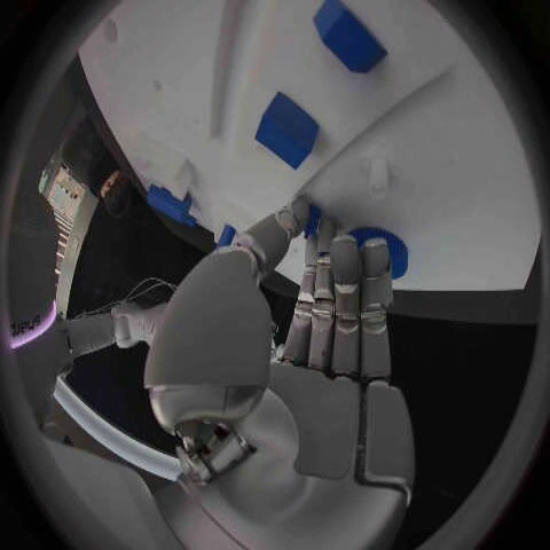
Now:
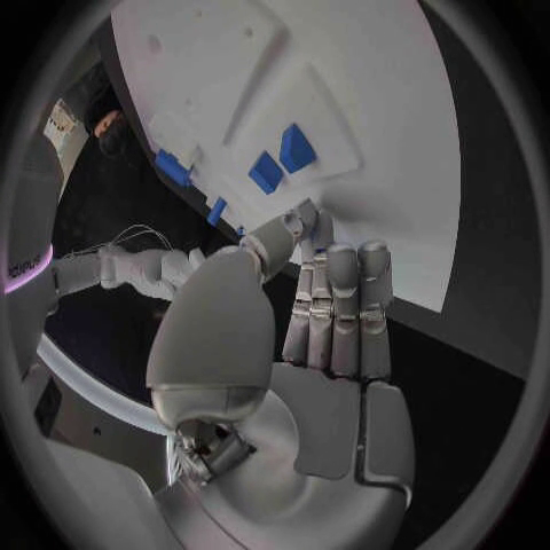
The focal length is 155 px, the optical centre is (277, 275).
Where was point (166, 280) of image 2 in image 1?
hidden
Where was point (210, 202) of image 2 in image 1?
[217, 236]
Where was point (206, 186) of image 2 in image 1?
[210, 217]
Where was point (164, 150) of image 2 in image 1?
[155, 184]
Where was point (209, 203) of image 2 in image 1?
[216, 239]
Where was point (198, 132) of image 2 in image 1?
[183, 138]
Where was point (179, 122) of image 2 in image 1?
[160, 136]
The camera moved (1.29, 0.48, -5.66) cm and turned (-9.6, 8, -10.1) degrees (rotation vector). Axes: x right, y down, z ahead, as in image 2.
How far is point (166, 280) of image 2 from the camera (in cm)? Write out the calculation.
Match in image 1: hidden, so can't triangulate
Depth ≈ 33.5 cm
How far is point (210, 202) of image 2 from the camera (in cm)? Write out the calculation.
Match in image 1: (217, 236)
Lens distortion: too large to triangulate
Depth ≈ 29.3 cm
